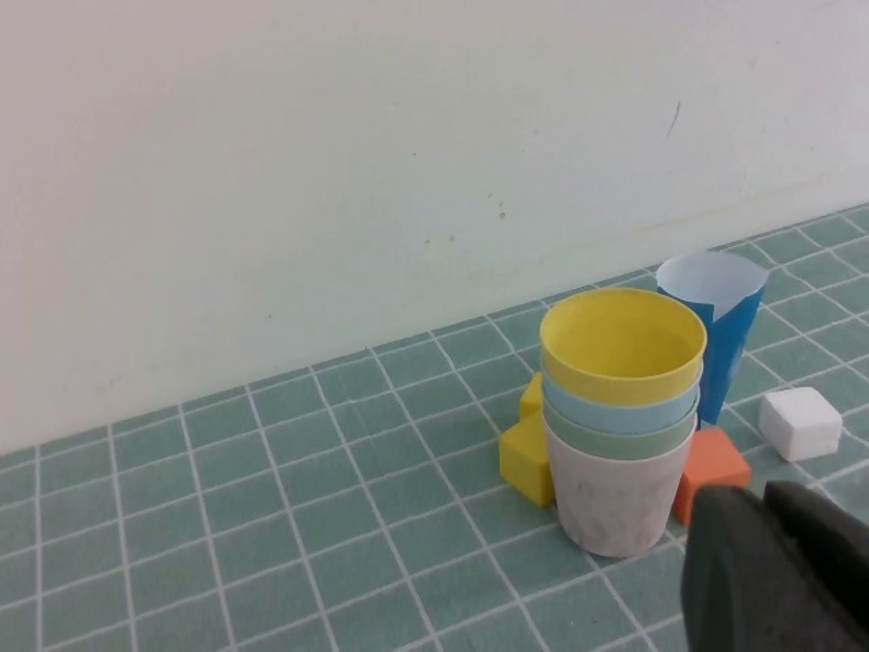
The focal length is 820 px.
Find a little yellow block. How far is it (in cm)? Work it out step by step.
Location: (523, 451)
Endpoints: (518, 424), (529, 499)
Size in pixels = sqrt((529 - 518)^2 + (499 - 424)^2) = 76 px
Real size: about 4.7 cm
Depth = focal length * real size / size in pixels = 820 * 4.7 / 76 = 50.7 cm
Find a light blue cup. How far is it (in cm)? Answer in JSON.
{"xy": [617, 420], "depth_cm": 39.6}
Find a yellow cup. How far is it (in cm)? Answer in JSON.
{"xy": [617, 345], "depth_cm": 45.4}
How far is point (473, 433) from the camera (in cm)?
57.2
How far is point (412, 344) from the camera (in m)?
0.670
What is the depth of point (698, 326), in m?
0.412
